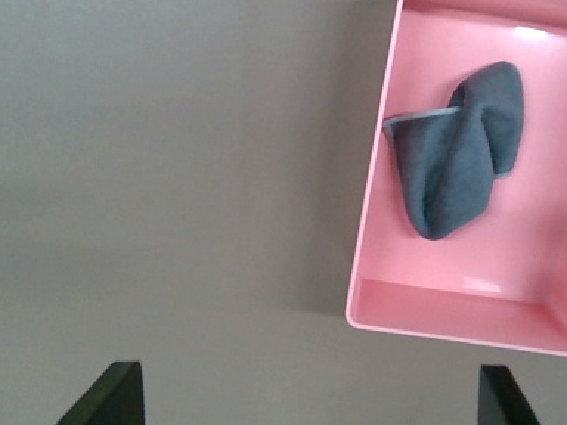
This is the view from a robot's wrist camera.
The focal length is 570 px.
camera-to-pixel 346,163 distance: 59.8 centimeters.
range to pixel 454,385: 64.7 centimeters.
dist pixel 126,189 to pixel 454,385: 42.3 centimeters.
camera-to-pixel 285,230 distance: 62.3 centimeters.
